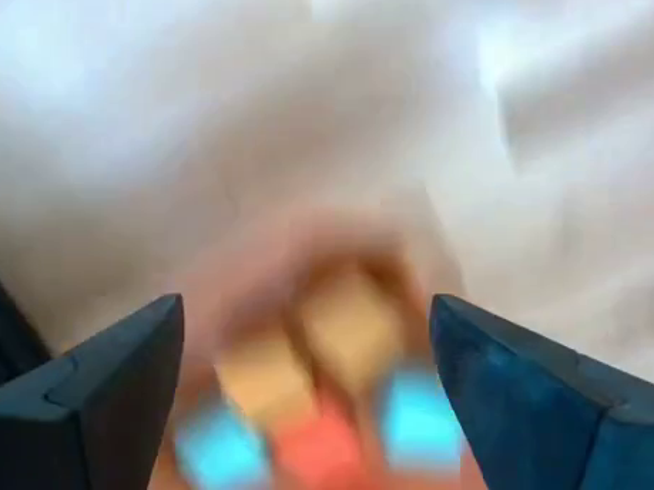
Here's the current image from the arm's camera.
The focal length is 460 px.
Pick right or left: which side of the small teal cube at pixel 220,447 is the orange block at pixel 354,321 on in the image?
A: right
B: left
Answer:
A
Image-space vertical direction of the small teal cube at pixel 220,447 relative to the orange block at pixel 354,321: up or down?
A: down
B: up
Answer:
A
